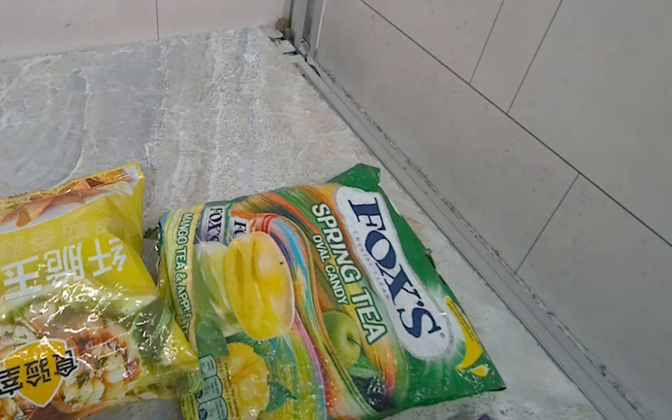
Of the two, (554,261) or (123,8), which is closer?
(554,261)

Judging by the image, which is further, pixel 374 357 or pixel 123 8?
pixel 123 8

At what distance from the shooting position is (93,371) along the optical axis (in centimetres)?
20.5

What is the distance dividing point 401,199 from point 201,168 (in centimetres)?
14.4

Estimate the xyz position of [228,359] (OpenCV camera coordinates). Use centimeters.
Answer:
(-4.9, 6.1, 22.7)

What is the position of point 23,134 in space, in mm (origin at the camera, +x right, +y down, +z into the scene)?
(-232, -51, 336)

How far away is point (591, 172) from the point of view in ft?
1.077

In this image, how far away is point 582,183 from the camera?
334 millimetres

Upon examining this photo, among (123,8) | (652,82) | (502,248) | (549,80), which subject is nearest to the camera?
(652,82)

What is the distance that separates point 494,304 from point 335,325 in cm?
11.7

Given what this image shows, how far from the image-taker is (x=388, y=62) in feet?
1.439

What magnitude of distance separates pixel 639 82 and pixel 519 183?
0.314 ft

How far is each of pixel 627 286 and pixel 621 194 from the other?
0.051 meters

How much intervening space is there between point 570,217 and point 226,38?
32.6 cm

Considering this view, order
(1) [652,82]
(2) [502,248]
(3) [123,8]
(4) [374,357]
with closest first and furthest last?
(4) [374,357] → (1) [652,82] → (2) [502,248] → (3) [123,8]

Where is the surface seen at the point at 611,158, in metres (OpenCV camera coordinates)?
(0.147, -0.029, 0.317)

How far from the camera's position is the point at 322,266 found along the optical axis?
0.258m

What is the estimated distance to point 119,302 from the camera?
0.218 metres

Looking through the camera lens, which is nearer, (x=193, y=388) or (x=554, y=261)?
(x=193, y=388)

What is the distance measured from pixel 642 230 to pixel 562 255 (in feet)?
0.168

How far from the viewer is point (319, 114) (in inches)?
16.64

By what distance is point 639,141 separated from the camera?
0.302 meters

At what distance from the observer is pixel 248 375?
0.740 feet
